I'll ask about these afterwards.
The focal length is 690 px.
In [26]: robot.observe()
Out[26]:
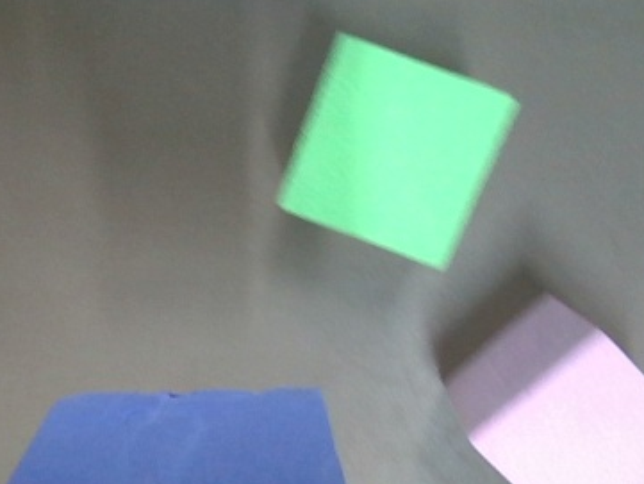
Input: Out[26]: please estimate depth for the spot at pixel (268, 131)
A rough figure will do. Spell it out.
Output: twenty-nine centimetres
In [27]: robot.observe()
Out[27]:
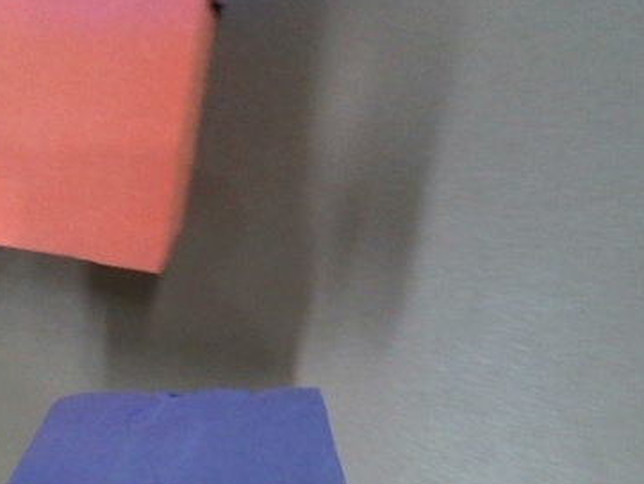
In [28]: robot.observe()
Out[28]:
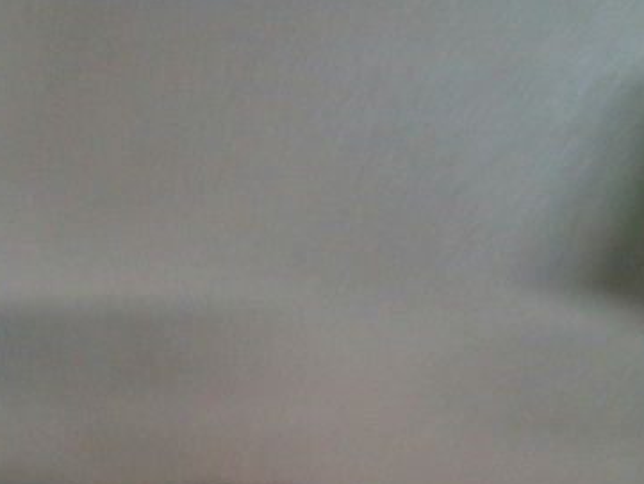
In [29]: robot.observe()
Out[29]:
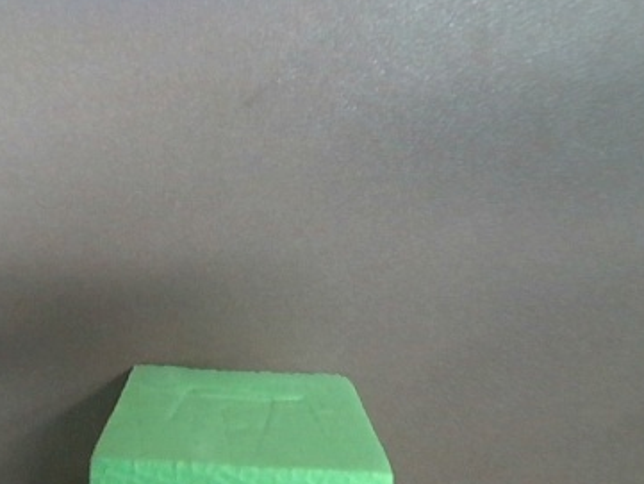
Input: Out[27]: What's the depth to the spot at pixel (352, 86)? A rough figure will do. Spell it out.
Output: twenty centimetres
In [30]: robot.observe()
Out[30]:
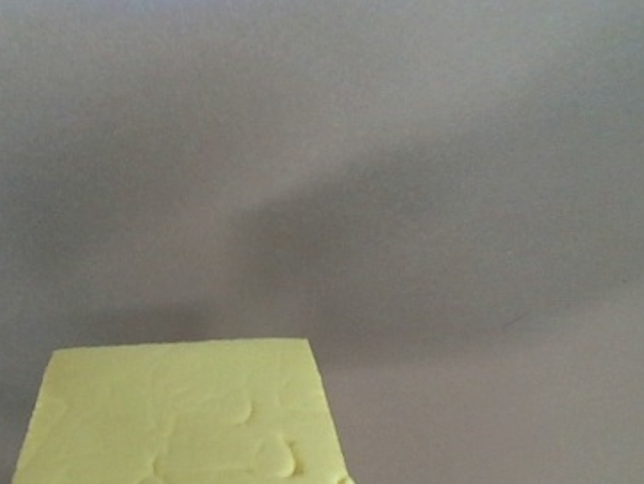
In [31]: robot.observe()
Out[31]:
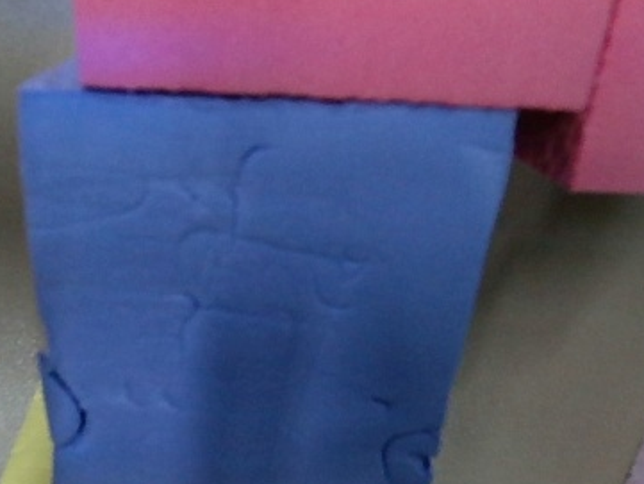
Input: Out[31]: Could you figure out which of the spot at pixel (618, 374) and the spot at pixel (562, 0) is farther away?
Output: the spot at pixel (618, 374)
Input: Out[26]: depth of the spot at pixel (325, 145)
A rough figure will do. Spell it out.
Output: twenty-four centimetres
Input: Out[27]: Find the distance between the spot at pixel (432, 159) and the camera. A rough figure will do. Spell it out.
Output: twenty centimetres
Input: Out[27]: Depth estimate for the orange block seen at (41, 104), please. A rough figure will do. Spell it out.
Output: fourteen centimetres
